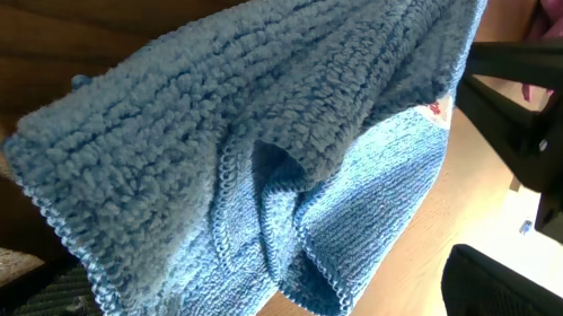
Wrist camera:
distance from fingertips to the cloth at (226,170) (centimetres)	3.6
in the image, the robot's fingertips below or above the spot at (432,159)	below
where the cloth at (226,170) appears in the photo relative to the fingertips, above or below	above
